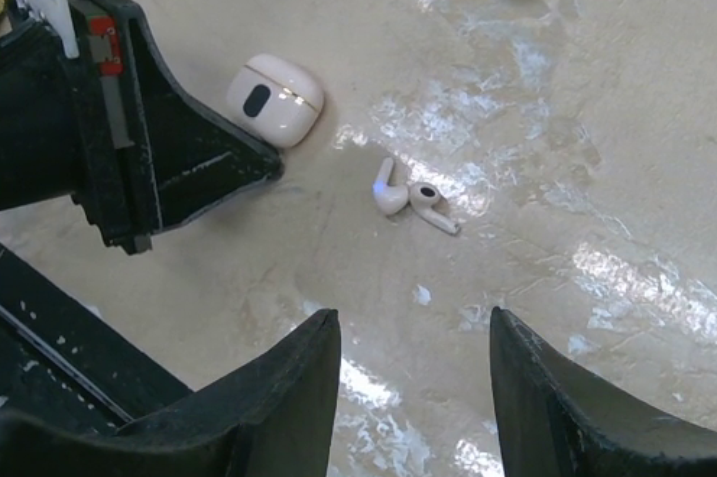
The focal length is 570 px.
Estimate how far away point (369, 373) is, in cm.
28.4
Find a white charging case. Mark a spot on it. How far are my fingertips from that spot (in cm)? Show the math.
Where the fingertips would meet: pixel (412, 321), depth ≈ 14.9 cm
White charging case: pixel (272, 99), depth ≈ 30.1 cm
Ahead = object depth - fingertip depth = 30.1 - 14.9 = 15.2 cm
Right of the fingertips ≈ -7.6 cm
Down from the fingertips ≈ -9.9 cm
Total distance = sqrt(ahead^2 + right^2 + down^2) = sqrt(15.2^2 + (-7.6)^2 + (-9.9)^2) = 19.7 cm
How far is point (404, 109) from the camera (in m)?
0.305
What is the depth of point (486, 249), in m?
0.279
